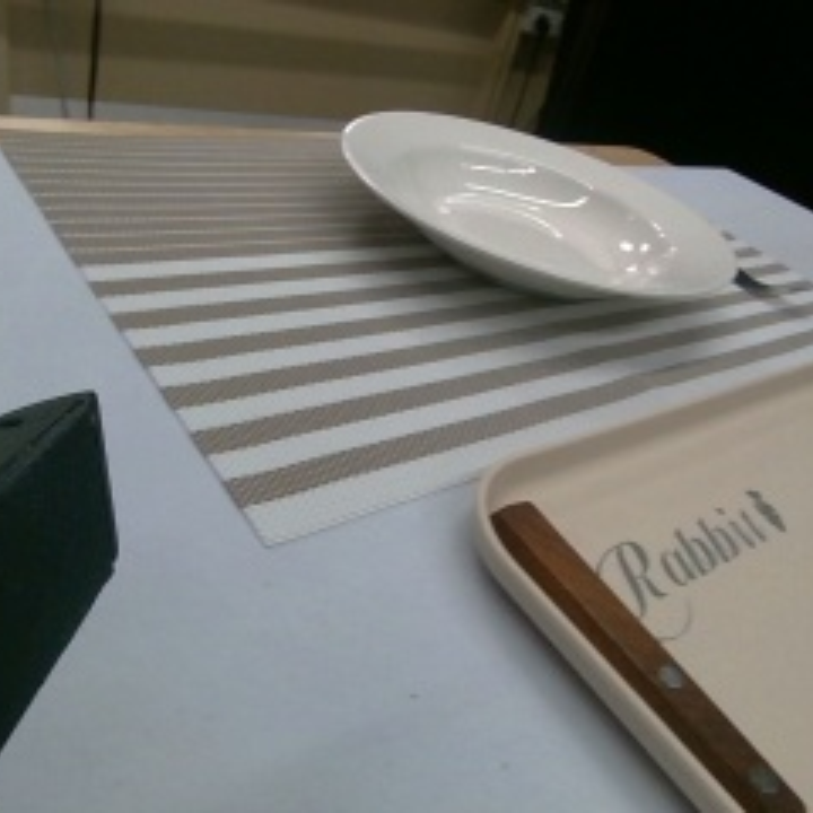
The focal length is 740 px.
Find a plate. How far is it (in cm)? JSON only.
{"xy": [547, 218], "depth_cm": 44.3}
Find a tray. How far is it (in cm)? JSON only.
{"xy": [713, 479], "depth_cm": 26.9}
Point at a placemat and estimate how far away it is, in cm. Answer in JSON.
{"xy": [364, 370], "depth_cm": 27.3}
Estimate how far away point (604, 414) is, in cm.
29.2
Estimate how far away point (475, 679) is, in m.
0.178
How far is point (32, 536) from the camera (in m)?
0.073
